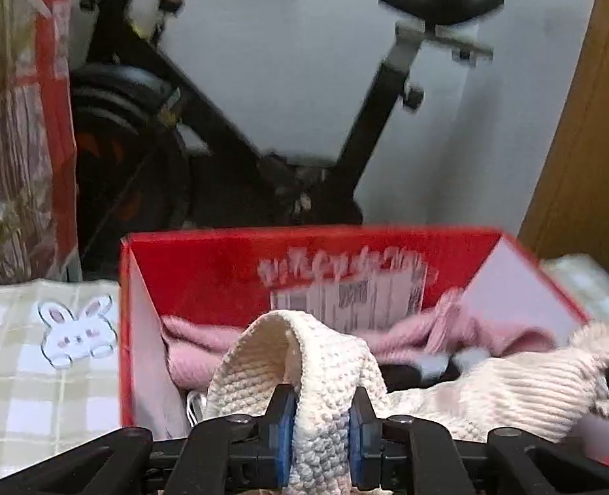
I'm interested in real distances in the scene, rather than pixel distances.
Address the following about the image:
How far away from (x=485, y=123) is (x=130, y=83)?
0.81 meters

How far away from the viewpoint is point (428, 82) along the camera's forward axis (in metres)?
1.24

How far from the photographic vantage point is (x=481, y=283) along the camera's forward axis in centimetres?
40.4

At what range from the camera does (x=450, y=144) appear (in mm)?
1307

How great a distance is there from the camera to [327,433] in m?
0.12

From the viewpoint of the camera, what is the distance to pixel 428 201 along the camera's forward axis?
1421 mm

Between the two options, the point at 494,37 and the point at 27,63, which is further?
the point at 494,37

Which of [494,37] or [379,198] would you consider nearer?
[494,37]

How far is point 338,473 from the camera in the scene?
0.407ft

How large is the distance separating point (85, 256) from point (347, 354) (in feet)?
3.86

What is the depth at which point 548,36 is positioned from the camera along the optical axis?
804 millimetres

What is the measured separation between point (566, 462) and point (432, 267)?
0.32 meters

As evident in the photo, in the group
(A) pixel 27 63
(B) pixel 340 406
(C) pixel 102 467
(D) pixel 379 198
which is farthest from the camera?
(D) pixel 379 198

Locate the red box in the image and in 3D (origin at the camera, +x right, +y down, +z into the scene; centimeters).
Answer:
(209, 264), at (-6.6, 1.2, 33.4)

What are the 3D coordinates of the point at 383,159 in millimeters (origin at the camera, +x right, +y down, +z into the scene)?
(223, -252, 1354)

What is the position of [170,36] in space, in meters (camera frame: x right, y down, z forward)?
(-0.354, -0.559, 1.169)

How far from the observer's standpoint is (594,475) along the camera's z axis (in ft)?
0.23

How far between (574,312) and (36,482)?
0.35m
